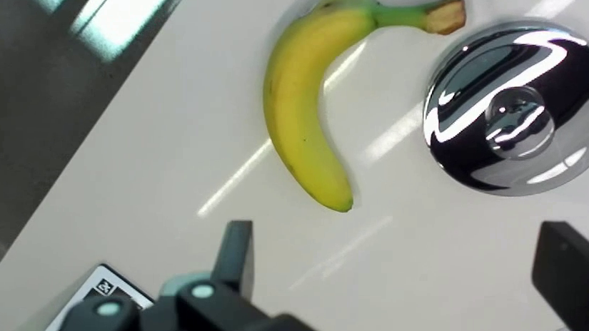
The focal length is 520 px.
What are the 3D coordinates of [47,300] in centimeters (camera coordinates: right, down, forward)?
(-29.6, 16.3, 62.1)

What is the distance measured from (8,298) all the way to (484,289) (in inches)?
21.67

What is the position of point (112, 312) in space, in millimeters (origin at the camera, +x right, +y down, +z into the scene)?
(-37, 30, 104)

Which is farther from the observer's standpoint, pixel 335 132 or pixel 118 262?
pixel 118 262

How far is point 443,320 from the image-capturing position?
1.604 feet

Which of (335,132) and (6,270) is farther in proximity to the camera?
(6,270)

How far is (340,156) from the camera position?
434 mm

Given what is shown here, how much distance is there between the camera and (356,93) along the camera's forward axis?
405 millimetres

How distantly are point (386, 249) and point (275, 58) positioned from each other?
0.20m

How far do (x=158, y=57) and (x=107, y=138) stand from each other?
10.2cm

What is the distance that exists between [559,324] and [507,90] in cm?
22.6

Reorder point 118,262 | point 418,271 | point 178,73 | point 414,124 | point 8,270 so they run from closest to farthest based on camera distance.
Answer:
point 414,124, point 178,73, point 418,271, point 118,262, point 8,270

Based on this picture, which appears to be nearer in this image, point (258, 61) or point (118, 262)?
point (258, 61)

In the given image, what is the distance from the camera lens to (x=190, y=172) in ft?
1.58

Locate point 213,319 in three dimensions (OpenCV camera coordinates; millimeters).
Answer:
(-16, 31, 104)

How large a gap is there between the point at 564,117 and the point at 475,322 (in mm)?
210

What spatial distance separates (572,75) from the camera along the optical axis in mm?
359

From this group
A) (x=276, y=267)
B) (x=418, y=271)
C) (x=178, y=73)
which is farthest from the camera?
(x=276, y=267)

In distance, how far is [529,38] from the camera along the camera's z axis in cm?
35.6

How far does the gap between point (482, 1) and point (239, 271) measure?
298 millimetres

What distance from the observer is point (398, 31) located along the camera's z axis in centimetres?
37.6

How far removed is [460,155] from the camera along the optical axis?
405 mm

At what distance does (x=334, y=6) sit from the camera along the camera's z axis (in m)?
0.35
